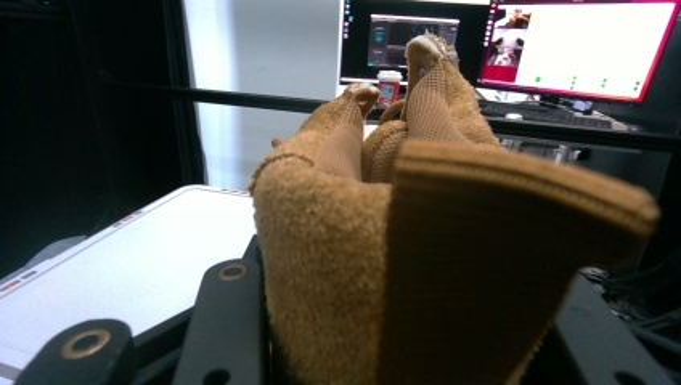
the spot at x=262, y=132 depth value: 5.7 ft
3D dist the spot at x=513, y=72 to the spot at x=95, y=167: 5.8 ft
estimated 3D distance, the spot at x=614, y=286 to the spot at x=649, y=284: 0.6 ft
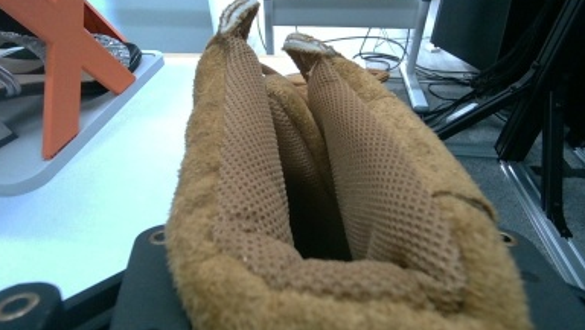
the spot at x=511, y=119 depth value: 3.8 ft
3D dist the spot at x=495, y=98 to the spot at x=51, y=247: 4.2 ft
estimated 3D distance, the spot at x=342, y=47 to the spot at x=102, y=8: 4.3 ft
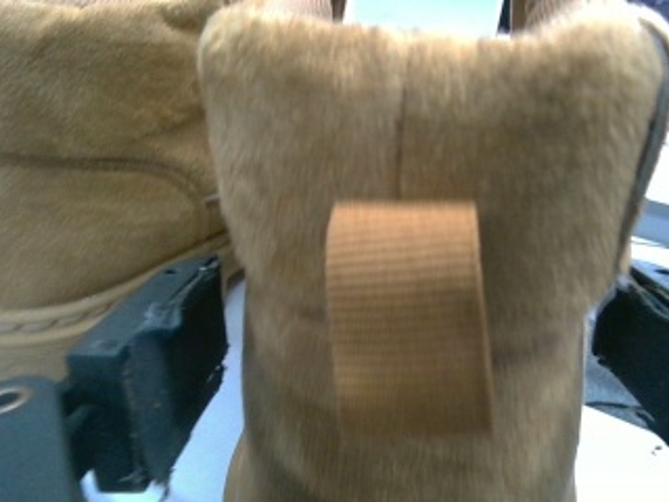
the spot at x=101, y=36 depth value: 0.4 ft
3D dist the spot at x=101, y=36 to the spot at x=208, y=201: 0.2 ft
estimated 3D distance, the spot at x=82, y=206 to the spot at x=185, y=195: 0.1 ft
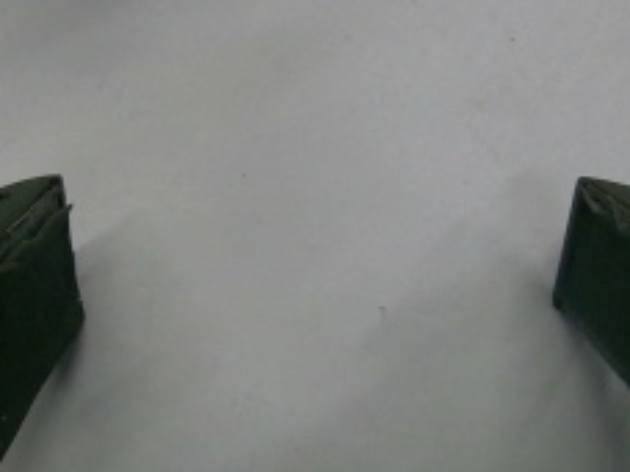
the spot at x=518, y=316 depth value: 0.3 ft
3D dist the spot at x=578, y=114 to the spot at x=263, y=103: 0.2 ft
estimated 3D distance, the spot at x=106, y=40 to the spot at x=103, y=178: 0.1 ft
